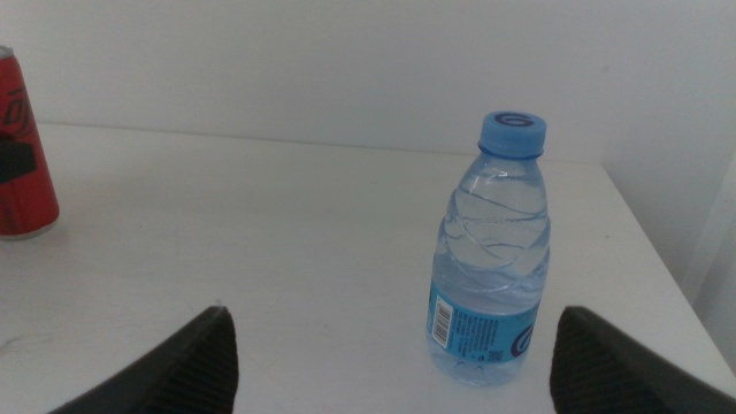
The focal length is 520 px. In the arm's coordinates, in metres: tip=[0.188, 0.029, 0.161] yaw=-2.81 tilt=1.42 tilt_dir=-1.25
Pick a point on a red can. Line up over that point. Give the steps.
Red can: pixel (17, 150)
Where the gripper would land: below the picture
Gap right in the picture ≈ -0.269 m
Gap up in the picture ≈ 0.279 m
Picture right, in the arm's axes = (cos(yaw), sin(yaw)) = (cos(-2.81), sin(-2.81)) = (-0.946, -0.326)
Picture up, in the arm's axes = (-sin(yaw), cos(yaw)) = (0.326, -0.946)
Move = gap right · picture right + gap up · picture up = -0.269 · (-0.946, -0.326) + 0.279 · (0.326, -0.946) = (0.345, -0.176) m
New position = tip + move = (0.188, 0.029) + (0.345, -0.176) = (0.533, -0.147) m
Length of the move = √(0.345² + (-0.176)²) = 0.387 m
Lined up to begin with (within 0.02 m)? 0.387 ≥ 0.02, so no
